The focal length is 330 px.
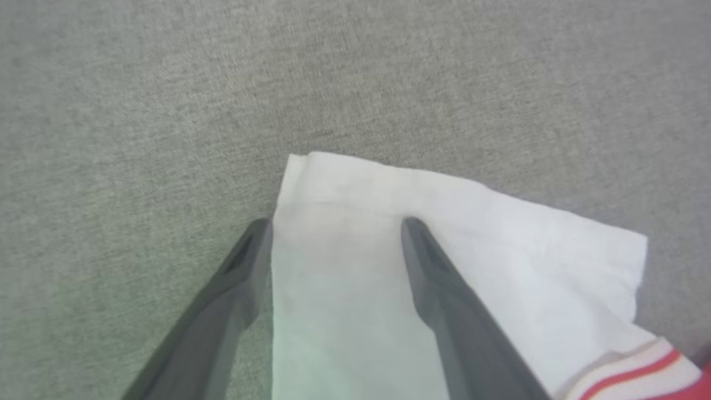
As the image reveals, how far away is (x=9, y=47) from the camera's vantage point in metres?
0.11

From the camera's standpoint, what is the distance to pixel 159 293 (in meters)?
0.11

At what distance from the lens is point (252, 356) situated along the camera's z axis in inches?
4.32

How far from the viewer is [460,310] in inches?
2.81

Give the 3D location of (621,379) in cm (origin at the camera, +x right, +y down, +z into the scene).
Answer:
(10.0, 6.7, 11.8)

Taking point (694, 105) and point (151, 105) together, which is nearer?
point (151, 105)

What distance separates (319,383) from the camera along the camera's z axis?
0.363 feet

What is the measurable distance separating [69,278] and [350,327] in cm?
9.6

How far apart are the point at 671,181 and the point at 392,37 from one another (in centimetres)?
13.2

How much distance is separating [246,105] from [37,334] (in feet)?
0.34

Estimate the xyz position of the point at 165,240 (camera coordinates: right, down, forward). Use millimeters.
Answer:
(-65, 14, 109)

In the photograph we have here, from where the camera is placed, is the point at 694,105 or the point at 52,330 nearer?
the point at 52,330

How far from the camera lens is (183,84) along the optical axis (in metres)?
0.11

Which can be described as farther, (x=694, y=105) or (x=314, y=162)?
(x=694, y=105)

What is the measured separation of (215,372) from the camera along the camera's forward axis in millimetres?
62

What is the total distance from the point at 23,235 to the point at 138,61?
0.07 meters

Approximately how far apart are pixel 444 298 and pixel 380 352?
0.05 metres

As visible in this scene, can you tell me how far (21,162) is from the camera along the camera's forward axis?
0.10 m

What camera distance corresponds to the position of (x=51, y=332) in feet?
0.33

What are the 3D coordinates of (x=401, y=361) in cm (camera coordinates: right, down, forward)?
(1.6, 5.6, 11.3)

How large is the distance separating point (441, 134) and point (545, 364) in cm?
9.2
